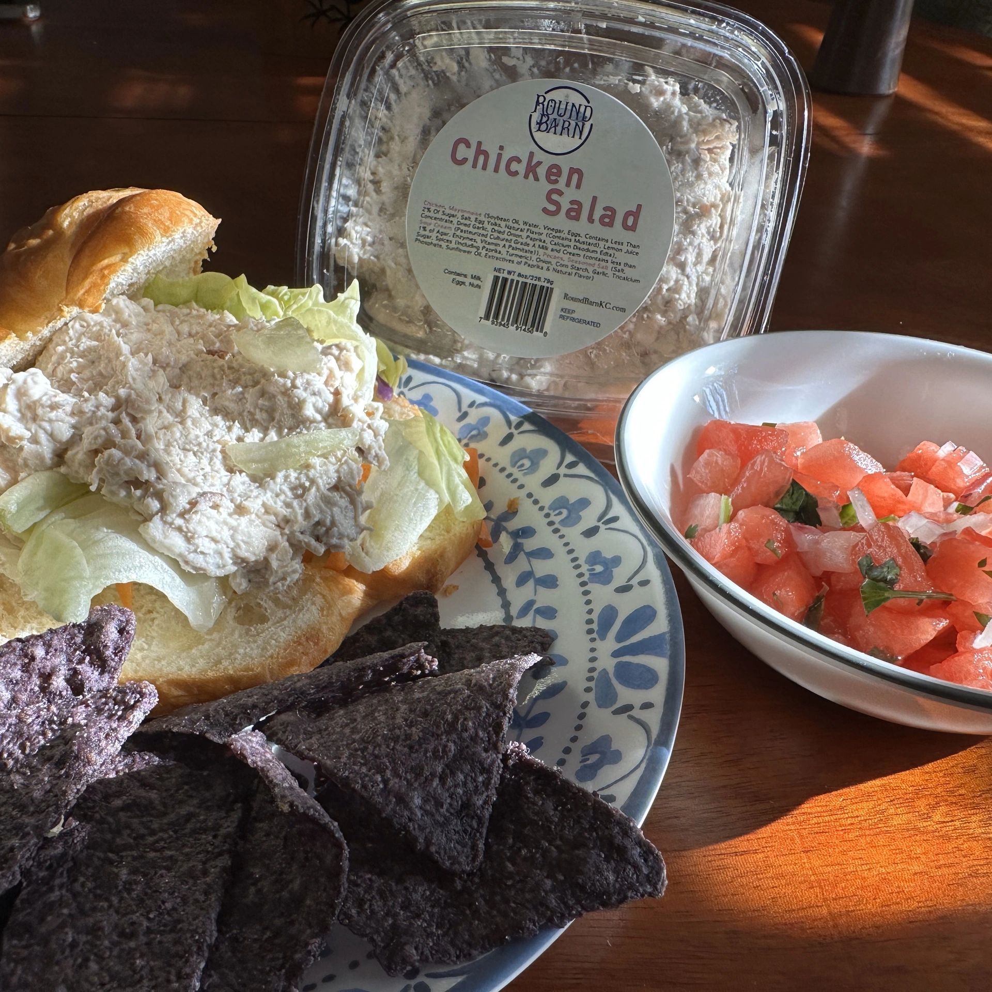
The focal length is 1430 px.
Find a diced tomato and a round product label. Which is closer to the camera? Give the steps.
Diced tomato: at (894, 627), depth ≈ 28.6 cm
Round product label: at (540, 218), depth ≈ 37.2 cm
Depths: 28.6 < 37.2
Answer: diced tomato
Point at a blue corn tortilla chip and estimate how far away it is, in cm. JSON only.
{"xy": [511, 877], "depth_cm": 25.0}
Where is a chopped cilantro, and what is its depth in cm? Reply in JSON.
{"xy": [887, 585], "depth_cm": 28.9}
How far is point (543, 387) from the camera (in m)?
0.400
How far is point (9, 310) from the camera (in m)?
0.324
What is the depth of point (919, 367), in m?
0.355
